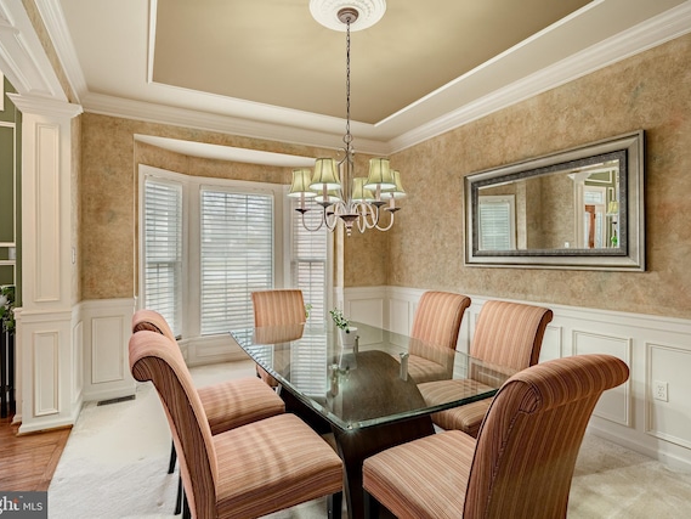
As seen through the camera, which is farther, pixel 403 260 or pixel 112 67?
pixel 403 260

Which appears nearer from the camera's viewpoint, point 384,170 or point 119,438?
point 384,170

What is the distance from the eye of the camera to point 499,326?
237 cm

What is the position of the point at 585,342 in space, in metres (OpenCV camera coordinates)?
(1.73, 0.59, 2.77)

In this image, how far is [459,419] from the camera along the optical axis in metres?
1.94

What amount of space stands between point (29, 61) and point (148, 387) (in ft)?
9.35

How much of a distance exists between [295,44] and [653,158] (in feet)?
7.98

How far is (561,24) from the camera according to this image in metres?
2.34

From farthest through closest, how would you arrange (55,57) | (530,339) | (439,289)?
(439,289) → (55,57) → (530,339)

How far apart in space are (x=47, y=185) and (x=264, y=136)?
199 cm

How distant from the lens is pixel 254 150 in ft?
13.6

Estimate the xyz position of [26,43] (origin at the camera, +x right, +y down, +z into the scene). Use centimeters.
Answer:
(-169, -114, 209)

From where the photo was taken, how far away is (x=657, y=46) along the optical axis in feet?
7.77

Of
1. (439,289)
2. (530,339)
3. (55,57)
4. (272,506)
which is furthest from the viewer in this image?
(439,289)

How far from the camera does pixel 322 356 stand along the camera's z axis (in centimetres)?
238

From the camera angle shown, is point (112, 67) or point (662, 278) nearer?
point (662, 278)

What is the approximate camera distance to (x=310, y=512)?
1.97 meters

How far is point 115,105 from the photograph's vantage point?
11.4 ft

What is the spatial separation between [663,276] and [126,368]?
4.25 meters

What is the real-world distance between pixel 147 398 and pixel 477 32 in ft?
12.9

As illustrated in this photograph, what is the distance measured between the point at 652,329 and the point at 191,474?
8.81 feet

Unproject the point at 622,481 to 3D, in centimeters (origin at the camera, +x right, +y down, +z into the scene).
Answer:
(156, 125, 216)

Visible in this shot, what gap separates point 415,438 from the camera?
6.56 feet
